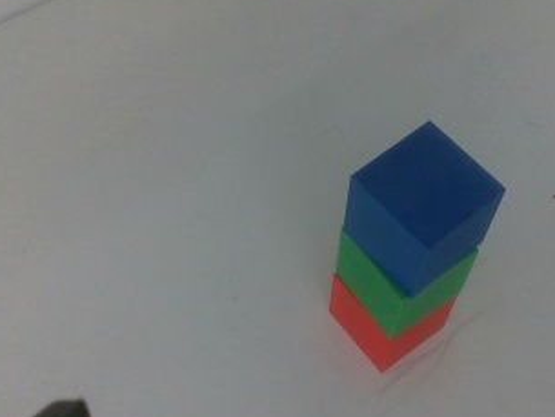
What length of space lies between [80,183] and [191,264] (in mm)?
98

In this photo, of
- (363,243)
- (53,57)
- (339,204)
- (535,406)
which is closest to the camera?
(363,243)

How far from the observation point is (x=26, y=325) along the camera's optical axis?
0.494 m

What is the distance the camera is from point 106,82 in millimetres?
595

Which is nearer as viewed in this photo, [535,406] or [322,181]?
[535,406]

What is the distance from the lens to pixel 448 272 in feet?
1.254

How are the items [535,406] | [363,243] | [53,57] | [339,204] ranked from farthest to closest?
[53,57]
[339,204]
[535,406]
[363,243]

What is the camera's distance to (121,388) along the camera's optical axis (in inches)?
18.46

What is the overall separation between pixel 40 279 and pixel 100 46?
192 millimetres

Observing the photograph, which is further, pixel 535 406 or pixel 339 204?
pixel 339 204

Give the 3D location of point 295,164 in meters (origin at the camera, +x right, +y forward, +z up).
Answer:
(0.012, 0.556, 0.029)

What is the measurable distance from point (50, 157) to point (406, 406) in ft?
0.934

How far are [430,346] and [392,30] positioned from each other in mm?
261

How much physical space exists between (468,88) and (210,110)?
187 millimetres

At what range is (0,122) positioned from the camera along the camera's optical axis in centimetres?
57.5

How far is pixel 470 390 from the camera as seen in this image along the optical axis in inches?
18.45

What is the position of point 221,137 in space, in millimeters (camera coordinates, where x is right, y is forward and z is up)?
(-38, 570, 48)

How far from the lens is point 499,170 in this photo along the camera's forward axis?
1.811 feet

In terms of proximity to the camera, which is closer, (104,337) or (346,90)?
(104,337)

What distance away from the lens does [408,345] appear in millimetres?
461

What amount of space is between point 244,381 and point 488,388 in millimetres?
141

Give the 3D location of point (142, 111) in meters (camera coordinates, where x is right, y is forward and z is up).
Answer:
(-0.093, 0.581, 0.066)

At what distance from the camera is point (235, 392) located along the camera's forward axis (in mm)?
466
